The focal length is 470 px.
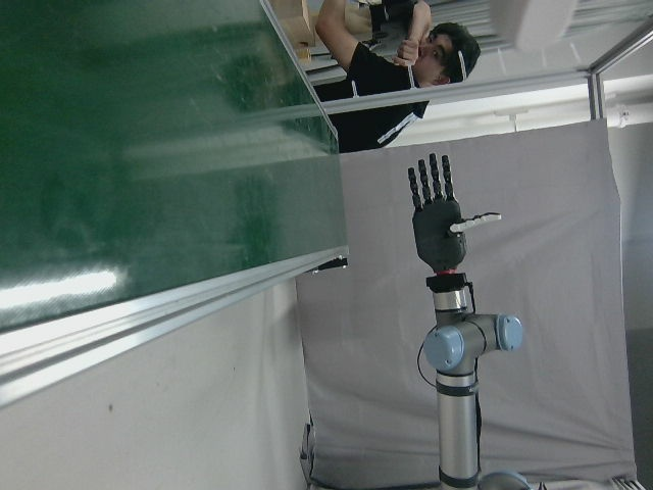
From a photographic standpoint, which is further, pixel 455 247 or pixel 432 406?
pixel 432 406

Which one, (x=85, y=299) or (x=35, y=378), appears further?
(x=85, y=299)

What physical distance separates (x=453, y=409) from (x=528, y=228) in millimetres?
647

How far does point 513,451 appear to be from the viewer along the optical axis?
1.35 metres

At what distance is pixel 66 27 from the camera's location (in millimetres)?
156

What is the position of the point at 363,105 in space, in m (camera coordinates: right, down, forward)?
(0.105, -0.406, 1.376)

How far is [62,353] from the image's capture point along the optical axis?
0.466ft

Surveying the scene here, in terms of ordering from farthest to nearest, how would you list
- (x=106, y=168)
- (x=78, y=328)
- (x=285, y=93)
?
(x=285, y=93) > (x=106, y=168) > (x=78, y=328)

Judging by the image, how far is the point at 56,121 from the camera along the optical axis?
0.483ft

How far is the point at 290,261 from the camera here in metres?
0.48

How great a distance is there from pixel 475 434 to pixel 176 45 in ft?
2.98

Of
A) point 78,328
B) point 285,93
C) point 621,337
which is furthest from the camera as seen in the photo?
point 621,337

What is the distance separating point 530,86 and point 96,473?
1.40 m

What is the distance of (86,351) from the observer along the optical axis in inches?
6.02

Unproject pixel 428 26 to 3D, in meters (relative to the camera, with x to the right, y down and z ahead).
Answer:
(0.380, -0.829, 1.786)

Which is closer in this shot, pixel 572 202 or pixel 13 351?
pixel 13 351

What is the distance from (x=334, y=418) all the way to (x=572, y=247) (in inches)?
33.64

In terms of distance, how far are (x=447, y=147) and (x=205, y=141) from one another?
3.865 ft

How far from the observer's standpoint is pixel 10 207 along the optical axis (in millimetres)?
126

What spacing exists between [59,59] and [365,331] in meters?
1.30

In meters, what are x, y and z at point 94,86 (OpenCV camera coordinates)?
(-0.084, -0.057, 0.168)

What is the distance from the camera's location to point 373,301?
1386 mm

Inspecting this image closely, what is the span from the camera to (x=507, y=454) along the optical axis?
135.2 cm
